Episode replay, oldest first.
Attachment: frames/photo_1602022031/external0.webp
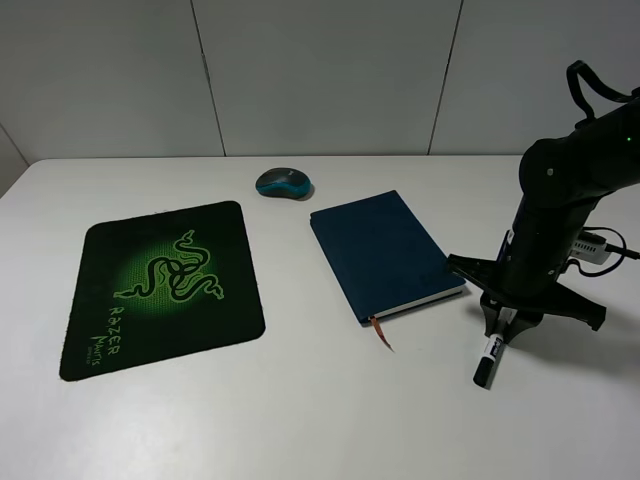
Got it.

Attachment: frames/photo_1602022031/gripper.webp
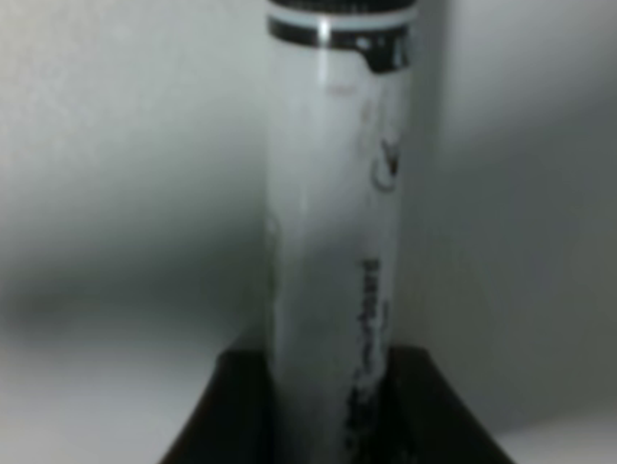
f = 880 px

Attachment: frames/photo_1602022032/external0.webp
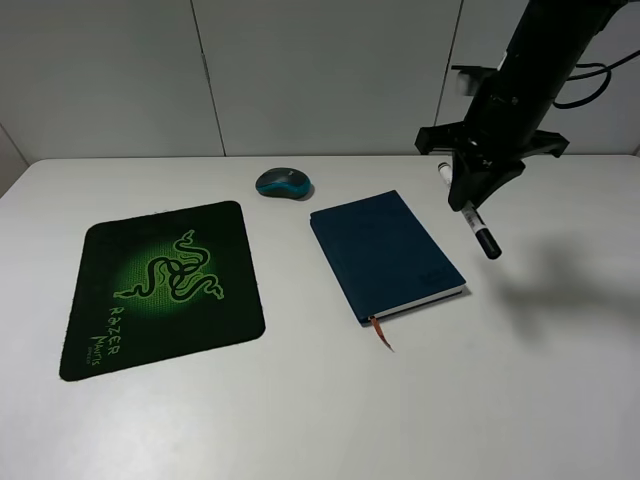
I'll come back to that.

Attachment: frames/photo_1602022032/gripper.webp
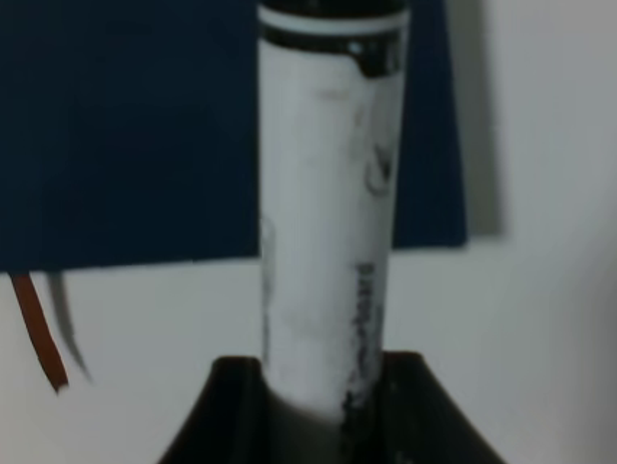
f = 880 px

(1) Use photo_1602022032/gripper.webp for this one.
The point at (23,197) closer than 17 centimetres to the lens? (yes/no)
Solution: No.
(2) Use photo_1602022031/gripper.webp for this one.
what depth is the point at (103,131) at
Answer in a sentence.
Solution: Measured from the camera, the point at (103,131) is 10.5 centimetres away.
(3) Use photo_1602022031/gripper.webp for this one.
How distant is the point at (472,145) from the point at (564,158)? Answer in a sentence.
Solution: The distance from the point at (564,158) to the point at (472,145) is 1.2 centimetres.
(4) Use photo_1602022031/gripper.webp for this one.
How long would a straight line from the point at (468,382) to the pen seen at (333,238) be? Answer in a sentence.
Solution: A string stretched from the point at (468,382) to the pen seen at (333,238) would measure 4.9 centimetres.
